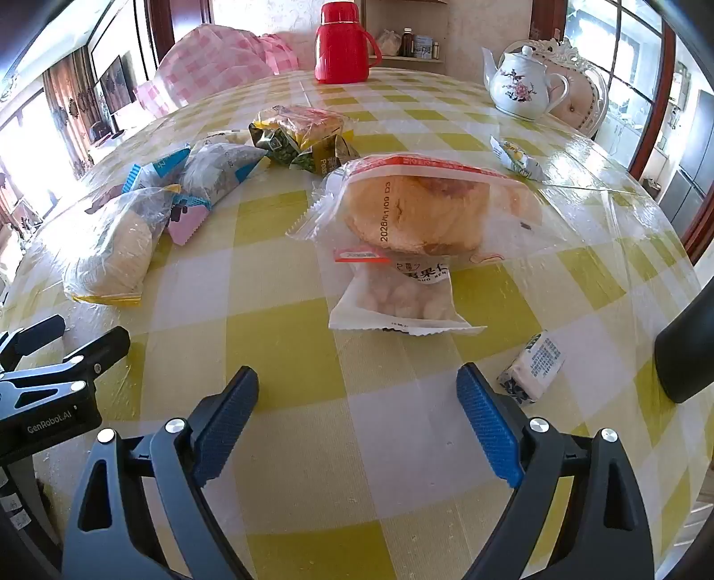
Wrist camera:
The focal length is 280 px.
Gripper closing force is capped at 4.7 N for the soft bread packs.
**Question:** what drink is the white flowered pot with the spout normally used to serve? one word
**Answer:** Tea

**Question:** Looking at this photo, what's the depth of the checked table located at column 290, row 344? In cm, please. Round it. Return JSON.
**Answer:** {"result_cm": 13}

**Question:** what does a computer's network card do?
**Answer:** It connects the computer to a network so it can send and receive data.

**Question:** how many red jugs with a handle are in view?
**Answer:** Just one

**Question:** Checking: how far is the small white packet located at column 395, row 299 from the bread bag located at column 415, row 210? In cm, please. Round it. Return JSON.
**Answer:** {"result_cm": 4}

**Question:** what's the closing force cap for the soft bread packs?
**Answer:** The closing force is capped at 4.7 N.

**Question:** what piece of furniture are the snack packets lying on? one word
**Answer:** Table

